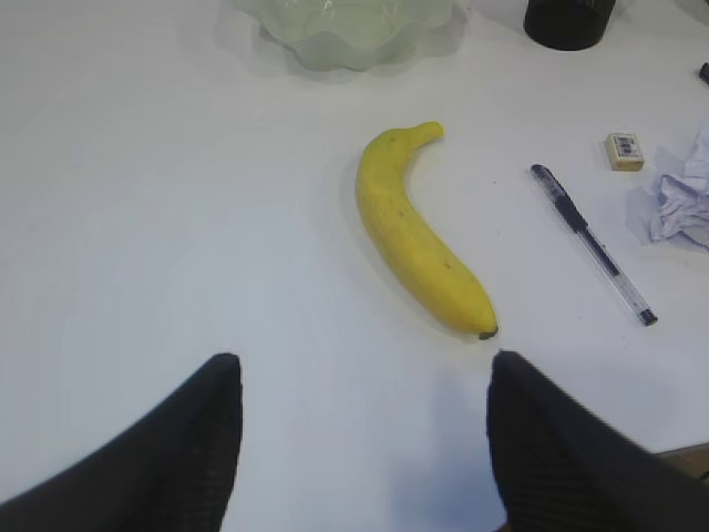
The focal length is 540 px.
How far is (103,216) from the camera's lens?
43.2cm

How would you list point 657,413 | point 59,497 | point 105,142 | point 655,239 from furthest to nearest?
point 105,142, point 655,239, point 657,413, point 59,497

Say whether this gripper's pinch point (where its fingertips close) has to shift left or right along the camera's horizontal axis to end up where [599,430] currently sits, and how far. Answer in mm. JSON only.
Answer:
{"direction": "right", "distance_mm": 36}

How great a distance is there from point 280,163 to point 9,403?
257 mm

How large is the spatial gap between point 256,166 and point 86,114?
17.5 cm

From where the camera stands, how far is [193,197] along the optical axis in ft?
1.449

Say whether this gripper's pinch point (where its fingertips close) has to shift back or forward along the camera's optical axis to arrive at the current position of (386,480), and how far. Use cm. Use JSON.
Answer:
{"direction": "forward", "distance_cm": 19.4}

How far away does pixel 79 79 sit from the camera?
0.532 metres

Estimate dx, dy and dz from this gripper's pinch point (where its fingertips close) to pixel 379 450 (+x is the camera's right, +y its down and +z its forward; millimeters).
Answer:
(13, 88, 204)

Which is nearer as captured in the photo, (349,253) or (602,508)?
(602,508)

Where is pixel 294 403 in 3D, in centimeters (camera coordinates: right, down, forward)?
(-3.8, 9.8, 34.2)

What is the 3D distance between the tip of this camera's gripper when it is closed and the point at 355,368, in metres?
0.238

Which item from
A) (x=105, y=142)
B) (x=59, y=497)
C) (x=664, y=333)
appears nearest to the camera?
(x=59, y=497)

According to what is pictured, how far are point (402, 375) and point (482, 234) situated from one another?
13.0cm

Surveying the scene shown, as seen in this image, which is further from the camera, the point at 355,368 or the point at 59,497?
the point at 355,368

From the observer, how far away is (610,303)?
37.8 centimetres

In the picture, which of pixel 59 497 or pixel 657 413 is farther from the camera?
pixel 657 413

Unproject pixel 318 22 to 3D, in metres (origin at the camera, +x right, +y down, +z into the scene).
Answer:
(-0.037, -0.235, 0.573)

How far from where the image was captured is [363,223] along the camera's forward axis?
16.07 inches

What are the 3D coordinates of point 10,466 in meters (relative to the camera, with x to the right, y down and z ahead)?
(-0.203, 0.129, 0.324)

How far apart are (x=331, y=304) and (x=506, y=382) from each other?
0.281 metres

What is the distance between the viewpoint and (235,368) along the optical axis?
11.5cm

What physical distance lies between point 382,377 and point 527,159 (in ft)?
0.753

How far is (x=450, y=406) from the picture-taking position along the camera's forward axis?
338mm

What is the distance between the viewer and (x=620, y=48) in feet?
1.782

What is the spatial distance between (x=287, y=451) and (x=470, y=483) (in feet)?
0.352

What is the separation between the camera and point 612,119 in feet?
1.587
